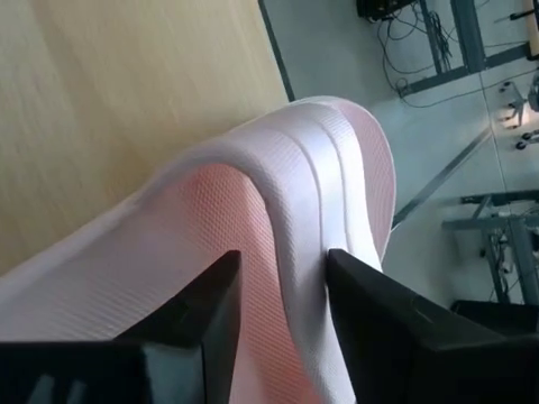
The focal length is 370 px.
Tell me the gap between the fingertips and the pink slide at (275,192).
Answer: 28mm
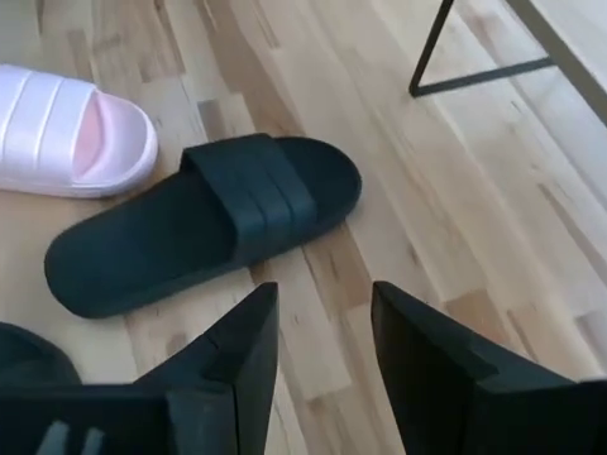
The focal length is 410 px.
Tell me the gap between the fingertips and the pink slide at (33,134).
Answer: 297mm
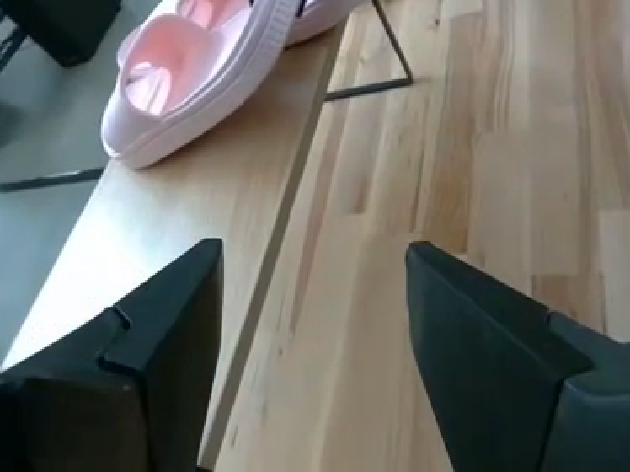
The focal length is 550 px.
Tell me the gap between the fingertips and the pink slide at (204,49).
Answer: 337mm
